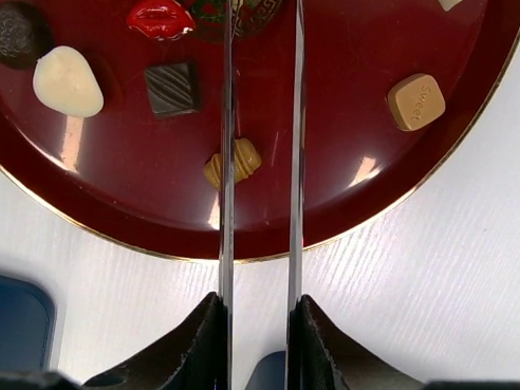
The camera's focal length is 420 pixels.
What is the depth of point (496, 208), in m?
0.256
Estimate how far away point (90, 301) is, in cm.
27.0
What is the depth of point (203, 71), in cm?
22.1
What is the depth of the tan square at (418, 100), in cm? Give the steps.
Real span ≈ 2.6 cm
Edges: (393, 113), (439, 90)
Apparent span = √((439 - 393)² + (113 - 90)²) = 51 px
Distance from the camera = focal length · real span / apparent span = 420 · 2.6 / 51 = 21.4 cm
